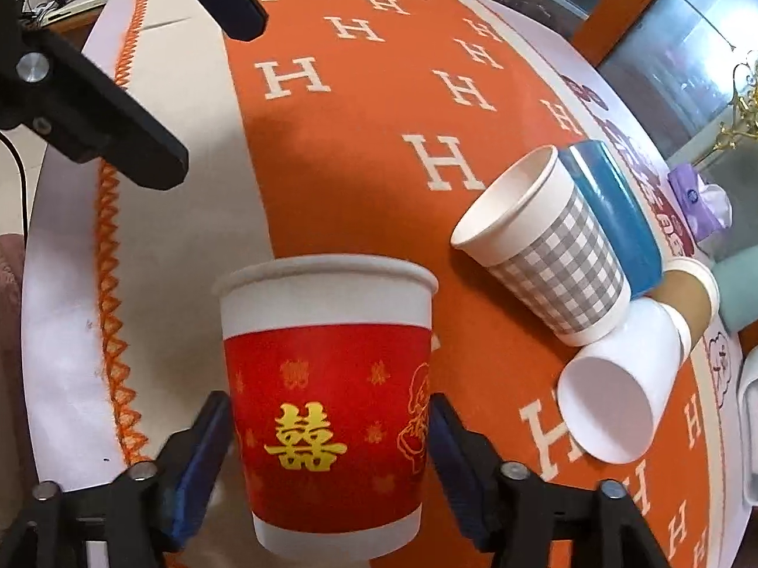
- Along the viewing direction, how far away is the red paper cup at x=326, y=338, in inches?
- ~3.1 in
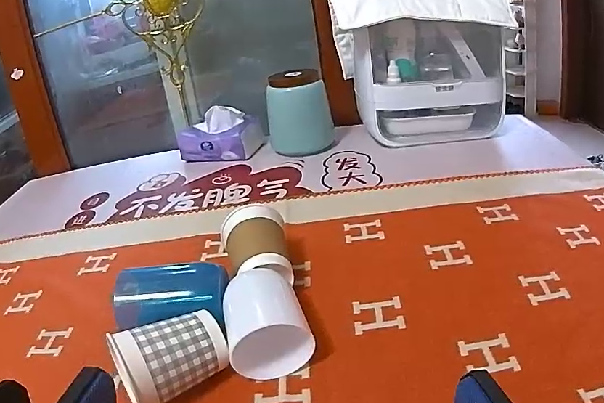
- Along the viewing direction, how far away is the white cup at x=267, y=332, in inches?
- ~13.3 in
